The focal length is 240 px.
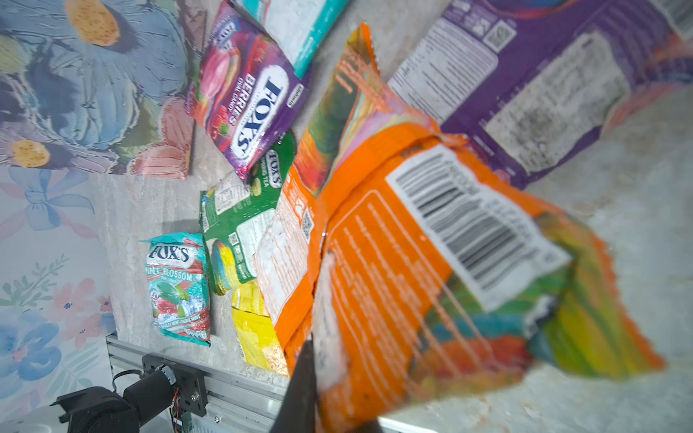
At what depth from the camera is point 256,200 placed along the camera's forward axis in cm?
25.8

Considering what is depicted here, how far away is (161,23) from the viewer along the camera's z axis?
264mm

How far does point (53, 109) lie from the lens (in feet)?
0.672

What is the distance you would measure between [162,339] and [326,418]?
21.13 inches

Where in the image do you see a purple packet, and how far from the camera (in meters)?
(544, 86), 0.133 meters

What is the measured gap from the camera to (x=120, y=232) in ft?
1.658

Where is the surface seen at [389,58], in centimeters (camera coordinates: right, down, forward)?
(5.2, -12.6, 20.5)

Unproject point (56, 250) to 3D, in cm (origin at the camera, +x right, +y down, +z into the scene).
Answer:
(-62.4, 7.1, 55.8)

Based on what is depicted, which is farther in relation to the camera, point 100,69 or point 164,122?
point 164,122

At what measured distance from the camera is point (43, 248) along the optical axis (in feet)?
1.772

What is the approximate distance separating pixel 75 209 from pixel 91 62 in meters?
0.564

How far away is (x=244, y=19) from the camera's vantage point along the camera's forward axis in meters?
0.278

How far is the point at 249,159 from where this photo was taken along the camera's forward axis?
0.260 m

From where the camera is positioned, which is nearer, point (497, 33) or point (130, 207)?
point (497, 33)

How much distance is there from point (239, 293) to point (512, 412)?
0.922 ft

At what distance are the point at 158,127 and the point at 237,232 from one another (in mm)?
155

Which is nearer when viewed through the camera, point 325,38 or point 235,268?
point 325,38

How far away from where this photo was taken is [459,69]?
152mm
